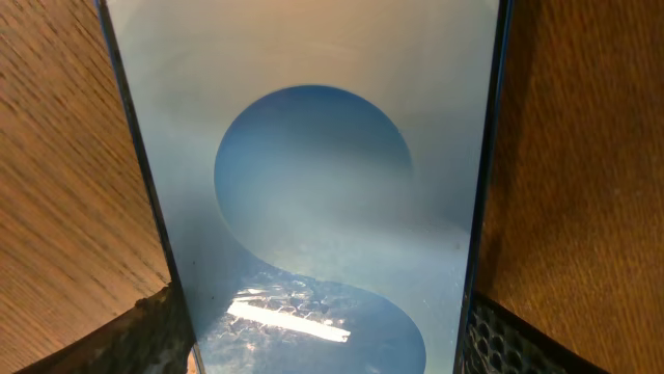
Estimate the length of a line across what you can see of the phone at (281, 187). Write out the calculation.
True span ≈ 8.1 cm
Edge pixels: (147, 187), (486, 187)
Span in pixels = 486 − 147 = 339 px
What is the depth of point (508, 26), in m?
0.07
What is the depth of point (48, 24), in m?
0.07
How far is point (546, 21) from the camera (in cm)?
7.3
